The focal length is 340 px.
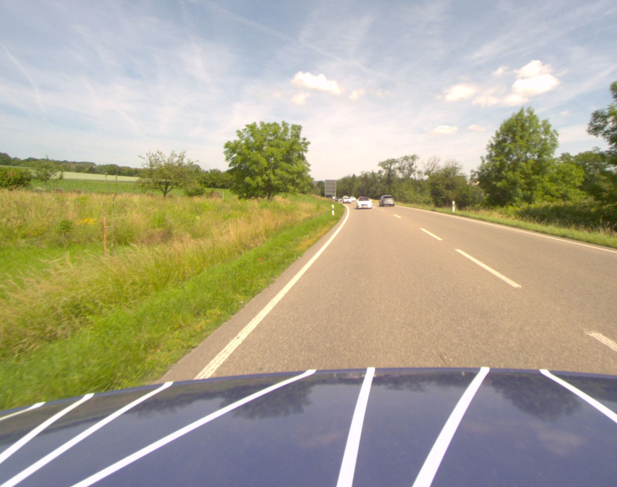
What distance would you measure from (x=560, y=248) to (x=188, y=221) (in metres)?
14.3

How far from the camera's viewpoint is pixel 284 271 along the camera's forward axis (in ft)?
26.5

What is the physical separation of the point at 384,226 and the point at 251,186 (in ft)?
74.3

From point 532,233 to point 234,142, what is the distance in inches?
1190

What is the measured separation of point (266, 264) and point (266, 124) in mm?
31950

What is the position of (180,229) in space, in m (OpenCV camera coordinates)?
(-5.20, -0.69, 15.53)

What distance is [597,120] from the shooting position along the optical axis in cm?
1753

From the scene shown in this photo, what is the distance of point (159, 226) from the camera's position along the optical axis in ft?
49.2

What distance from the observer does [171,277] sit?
7.62m

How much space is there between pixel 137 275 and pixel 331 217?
17.8m

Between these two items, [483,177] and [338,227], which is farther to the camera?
[483,177]

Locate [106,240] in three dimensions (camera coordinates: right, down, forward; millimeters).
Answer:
(-7175, -228, 14070)

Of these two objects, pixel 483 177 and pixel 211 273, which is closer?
pixel 211 273

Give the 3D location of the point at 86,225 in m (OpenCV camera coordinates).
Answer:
(-8.31, -0.82, 14.90)

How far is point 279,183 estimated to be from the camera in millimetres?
35142

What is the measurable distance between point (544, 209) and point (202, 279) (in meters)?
25.3

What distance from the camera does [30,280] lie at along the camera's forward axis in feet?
33.4

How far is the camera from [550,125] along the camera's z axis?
28348mm

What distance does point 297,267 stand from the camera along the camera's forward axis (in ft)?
28.1

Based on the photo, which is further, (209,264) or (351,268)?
(209,264)

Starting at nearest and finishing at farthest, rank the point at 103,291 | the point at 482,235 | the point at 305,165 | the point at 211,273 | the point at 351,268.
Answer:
the point at 103,291 → the point at 351,268 → the point at 211,273 → the point at 482,235 → the point at 305,165

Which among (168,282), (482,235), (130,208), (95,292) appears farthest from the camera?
(130,208)

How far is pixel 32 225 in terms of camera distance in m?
14.3
